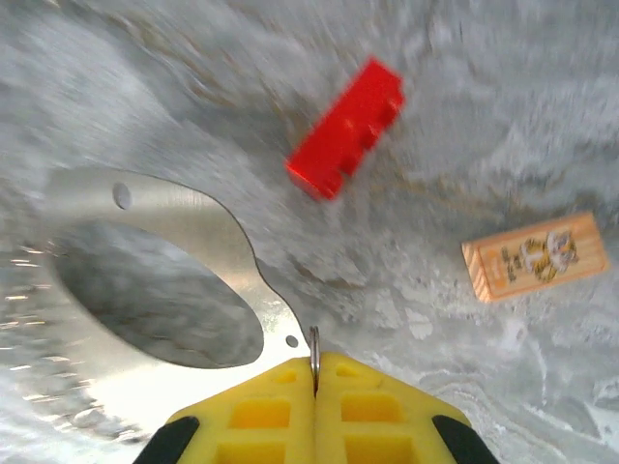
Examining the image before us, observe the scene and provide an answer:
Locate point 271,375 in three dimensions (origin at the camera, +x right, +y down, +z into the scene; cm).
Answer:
(-0.8, 3.0, 8.0)

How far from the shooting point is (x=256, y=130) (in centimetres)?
19.9

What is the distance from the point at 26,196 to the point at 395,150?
19.5cm

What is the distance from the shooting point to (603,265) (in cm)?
17.4

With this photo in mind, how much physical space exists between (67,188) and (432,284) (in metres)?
0.193

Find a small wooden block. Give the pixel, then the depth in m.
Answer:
[534,255], 0.176 m

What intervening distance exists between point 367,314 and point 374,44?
0.469 feet

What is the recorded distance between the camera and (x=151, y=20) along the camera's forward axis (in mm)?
205

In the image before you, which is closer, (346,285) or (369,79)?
(369,79)

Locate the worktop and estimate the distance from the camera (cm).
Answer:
(542, 116), 19.7 cm

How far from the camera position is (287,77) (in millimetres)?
201

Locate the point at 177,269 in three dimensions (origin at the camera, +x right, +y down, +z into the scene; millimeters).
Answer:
(-68, 19, 192)

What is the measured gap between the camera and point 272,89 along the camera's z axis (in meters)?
0.201

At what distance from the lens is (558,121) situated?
0.196m

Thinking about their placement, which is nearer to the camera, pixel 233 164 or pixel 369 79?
pixel 369 79

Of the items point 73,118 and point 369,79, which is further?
point 73,118

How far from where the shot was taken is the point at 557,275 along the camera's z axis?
0.175 m

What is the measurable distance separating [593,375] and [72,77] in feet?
1.019

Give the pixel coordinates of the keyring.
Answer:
(218,243)

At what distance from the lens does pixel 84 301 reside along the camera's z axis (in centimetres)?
19.1
